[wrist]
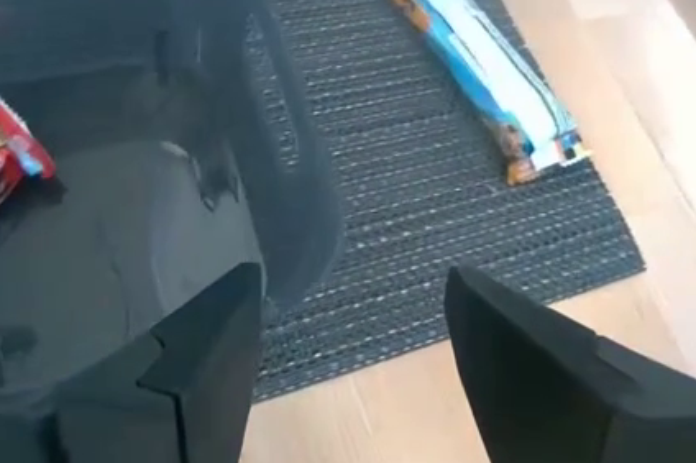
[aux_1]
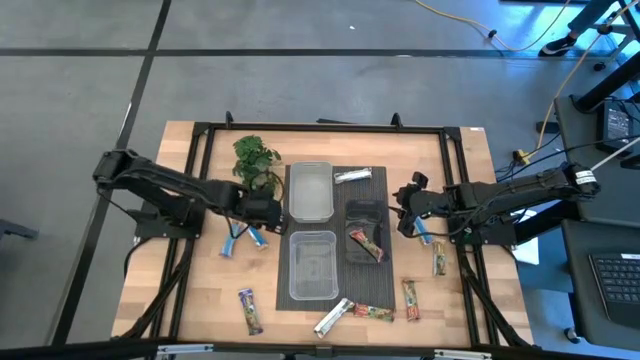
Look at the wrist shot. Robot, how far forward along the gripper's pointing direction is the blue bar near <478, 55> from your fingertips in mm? 157 mm
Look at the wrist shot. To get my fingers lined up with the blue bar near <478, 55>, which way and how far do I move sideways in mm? right: 68 mm
